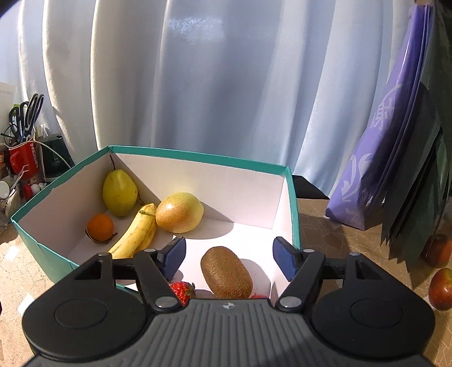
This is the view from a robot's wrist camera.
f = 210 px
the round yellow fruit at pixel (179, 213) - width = 0.061 metres
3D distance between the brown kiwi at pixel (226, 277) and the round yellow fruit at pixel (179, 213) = 0.108 metres
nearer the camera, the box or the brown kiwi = The brown kiwi
